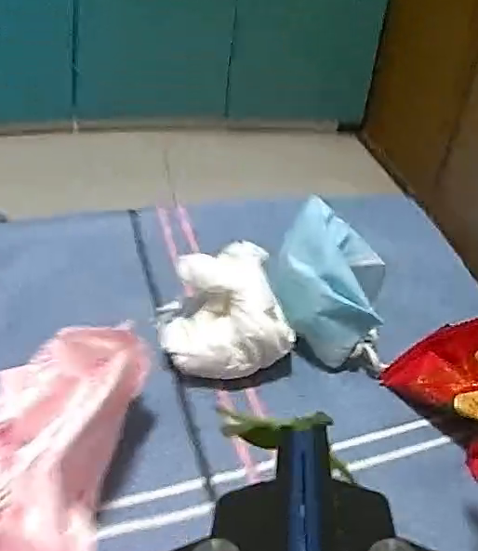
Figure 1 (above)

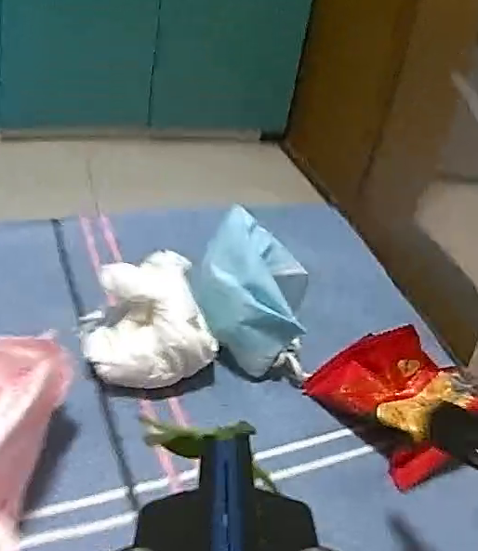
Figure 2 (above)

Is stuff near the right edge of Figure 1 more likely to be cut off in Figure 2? no
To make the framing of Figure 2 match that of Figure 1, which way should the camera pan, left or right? left
